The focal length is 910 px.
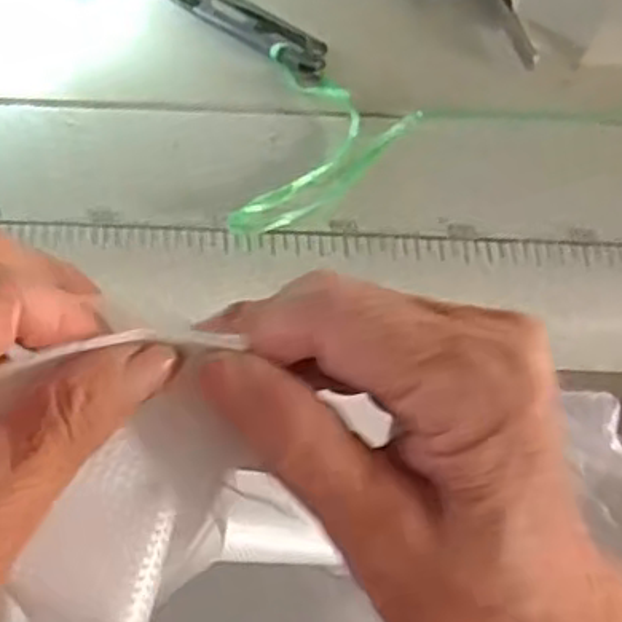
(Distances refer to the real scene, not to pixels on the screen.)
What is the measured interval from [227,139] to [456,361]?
0.234 metres

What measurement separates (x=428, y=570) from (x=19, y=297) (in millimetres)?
106

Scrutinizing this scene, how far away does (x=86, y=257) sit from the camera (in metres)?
0.366

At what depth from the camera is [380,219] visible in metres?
0.398

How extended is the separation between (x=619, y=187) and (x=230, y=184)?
16.6 cm

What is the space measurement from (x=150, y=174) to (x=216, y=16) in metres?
0.097

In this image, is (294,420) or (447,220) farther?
(447,220)

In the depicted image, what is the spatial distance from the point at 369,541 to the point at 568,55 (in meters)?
0.320

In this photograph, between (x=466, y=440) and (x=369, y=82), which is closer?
(x=466, y=440)

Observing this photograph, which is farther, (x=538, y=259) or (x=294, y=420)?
(x=538, y=259)

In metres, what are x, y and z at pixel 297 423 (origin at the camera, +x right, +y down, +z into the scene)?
(-0.003, 0.025, 0.200)

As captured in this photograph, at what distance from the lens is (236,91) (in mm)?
419

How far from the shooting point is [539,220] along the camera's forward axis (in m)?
0.407

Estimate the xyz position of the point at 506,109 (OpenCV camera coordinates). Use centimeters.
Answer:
(8.3, -8.8, 43.3)

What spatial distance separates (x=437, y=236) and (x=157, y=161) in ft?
0.404

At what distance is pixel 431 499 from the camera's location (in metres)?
0.205

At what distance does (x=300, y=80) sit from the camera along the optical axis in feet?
1.404

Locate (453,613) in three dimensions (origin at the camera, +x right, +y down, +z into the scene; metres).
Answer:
(0.031, 0.067, 0.202)

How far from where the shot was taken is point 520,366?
19.8 centimetres

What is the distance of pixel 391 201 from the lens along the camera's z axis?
0.403 metres

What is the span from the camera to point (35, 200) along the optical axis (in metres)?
0.377
